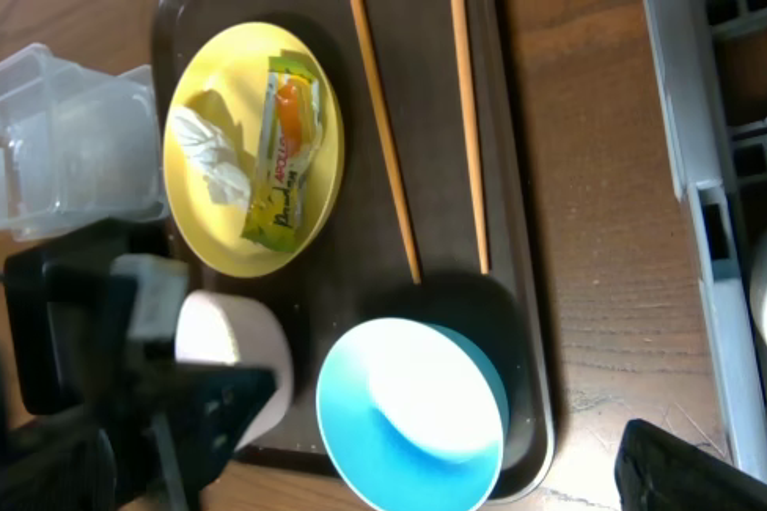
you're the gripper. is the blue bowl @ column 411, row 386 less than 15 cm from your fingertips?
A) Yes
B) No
B)
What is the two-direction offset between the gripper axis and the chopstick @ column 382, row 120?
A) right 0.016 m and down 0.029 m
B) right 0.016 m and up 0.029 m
B)
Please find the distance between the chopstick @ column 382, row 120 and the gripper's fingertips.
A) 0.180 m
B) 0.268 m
B)
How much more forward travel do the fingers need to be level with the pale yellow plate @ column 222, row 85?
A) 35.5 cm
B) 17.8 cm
A)
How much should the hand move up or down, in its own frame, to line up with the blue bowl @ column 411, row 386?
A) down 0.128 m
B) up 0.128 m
A)
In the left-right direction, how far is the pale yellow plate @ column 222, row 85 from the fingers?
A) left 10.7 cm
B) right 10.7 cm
A)
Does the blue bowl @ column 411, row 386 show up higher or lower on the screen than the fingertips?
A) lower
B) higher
B)
